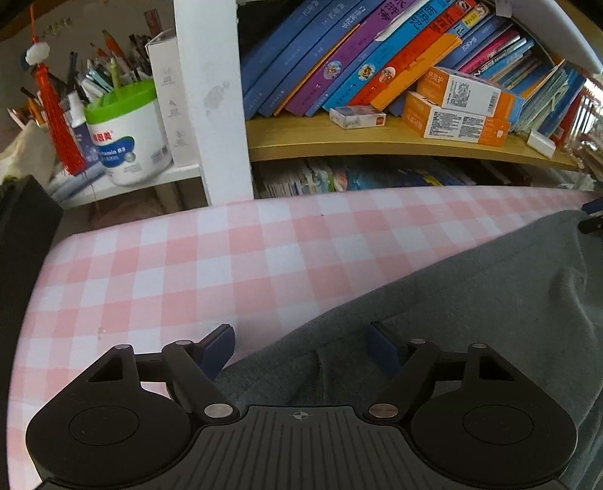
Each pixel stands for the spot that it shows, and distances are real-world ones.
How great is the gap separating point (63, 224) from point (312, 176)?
0.297m

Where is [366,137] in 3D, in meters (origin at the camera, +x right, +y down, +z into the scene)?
(0.062, -0.120, 0.252)

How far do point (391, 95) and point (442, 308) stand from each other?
9.09 inches

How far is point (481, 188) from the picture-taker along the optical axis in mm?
278

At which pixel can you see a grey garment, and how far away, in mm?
[470, 301], 167 mm

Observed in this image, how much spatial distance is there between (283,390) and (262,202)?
163 millimetres

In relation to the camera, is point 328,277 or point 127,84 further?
point 127,84

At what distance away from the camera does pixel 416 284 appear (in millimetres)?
172

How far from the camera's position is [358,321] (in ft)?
0.483

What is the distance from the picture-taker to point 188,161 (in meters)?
0.273

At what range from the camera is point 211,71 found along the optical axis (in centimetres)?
15.2

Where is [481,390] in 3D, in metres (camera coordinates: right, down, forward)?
(0.049, 0.035, 0.060)

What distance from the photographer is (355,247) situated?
21.0 cm

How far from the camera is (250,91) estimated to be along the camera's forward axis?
243mm

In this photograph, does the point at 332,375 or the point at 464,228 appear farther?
the point at 464,228

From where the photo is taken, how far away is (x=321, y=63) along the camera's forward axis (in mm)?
232

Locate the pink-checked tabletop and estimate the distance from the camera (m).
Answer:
(169, 271), 0.190 m

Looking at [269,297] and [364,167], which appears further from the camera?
[364,167]

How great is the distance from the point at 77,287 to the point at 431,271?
27.1 centimetres
